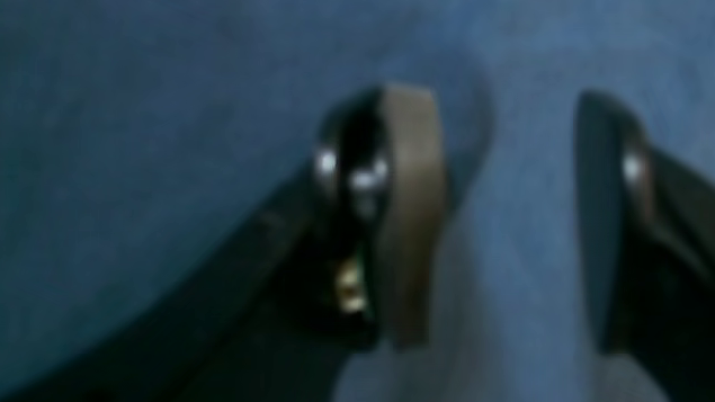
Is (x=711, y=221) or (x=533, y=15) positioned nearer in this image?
(x=711, y=221)

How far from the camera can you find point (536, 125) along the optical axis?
0.126 metres

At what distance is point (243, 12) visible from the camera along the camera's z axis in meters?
0.125

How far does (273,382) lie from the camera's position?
80mm

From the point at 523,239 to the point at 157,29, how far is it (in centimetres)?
8.1

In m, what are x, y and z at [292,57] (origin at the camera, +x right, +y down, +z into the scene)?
(-0.012, -0.028, 0.126)

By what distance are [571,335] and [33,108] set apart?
111 millimetres

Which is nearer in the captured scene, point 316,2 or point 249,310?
point 249,310

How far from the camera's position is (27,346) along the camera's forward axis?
124 mm

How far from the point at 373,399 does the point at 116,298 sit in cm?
5.1

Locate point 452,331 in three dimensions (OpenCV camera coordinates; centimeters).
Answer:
(2.0, 2.7, 12.7)

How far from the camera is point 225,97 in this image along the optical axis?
12.5cm

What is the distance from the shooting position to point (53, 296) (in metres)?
0.124

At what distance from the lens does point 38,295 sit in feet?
0.407

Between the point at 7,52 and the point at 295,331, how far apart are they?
77 millimetres

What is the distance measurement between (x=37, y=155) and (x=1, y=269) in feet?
0.067

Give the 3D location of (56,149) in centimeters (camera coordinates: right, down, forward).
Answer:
(-5.1, -0.9, 12.4)

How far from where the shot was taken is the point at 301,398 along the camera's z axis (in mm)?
88

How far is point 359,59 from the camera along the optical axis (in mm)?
126

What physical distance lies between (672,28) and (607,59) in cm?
1.8
